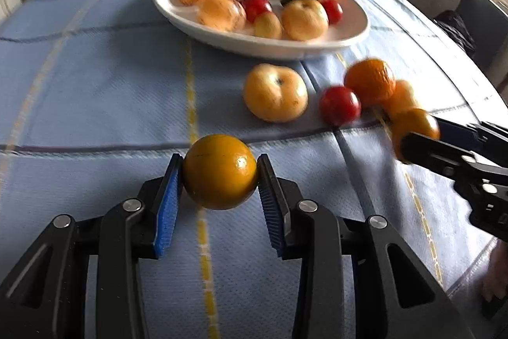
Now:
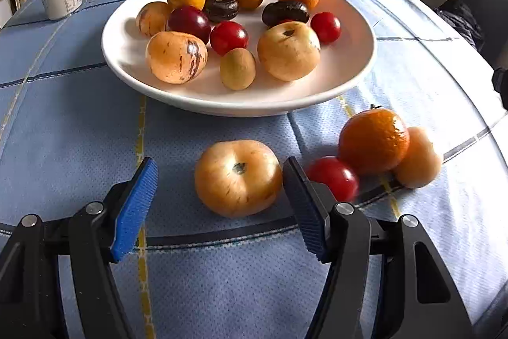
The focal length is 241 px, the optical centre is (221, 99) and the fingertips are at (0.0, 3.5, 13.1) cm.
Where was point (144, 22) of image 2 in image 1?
out of view
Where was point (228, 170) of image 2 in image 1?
[271, 81]
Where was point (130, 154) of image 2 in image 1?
[181, 83]
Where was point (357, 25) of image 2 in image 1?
[355, 10]
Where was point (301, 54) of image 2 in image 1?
[315, 20]
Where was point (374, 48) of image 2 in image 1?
[368, 24]
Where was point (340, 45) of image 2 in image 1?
[341, 25]
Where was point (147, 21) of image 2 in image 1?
out of view
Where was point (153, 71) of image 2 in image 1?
[204, 22]
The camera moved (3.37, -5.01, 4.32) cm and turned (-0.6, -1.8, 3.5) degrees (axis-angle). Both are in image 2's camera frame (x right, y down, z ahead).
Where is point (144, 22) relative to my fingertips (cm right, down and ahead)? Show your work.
In image 1: out of view, so can't triangulate
Estimated depth ≈ 21.6 cm
Right of the camera ≈ -7.4 cm
Down from the camera ≈ -7.4 cm
Offset = (right, down, depth) - fingertips = (-7.4, -7.4, 21.6) - (0.0, 3.5, 13.1) = (-7.4, -10.9, 8.5) cm
Between the fingers? no
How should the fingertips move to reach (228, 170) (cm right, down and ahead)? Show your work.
In image 1: (271, 81)
Lens distortion: small
Without the rotation = (271, 81) rotated by (0.6, 1.8, -3.5) degrees = (278, 75)
Disparity in y = 75 - 170 = -95 px
Pixels from centre = 75 - 99 = -24 px
Depth = (focal length × move down - pixels from centre × move ahead) / disparity = (241 × (-5.01) - (-24) × 4.32) / (-95) = (-1207.41 - (-103.68)) / (-95) = -1103.73 / (-95) = 11.6 cm
Right of the camera = (x - centre x) × depth / focal length = (228 - 221) × 11.6 / 241 = 0.3 cm
Down from the camera = (y - centre y) × depth / focal length = (170 - 99) × 11.6 / 241 = 3.4 cm
Offset = (right, down, depth) - fingertips = (0.3, 3.4, 11.6) - (0.0, 3.5, 13.1) = (0.3, -0.1, -1.5) cm
Between the fingers? yes
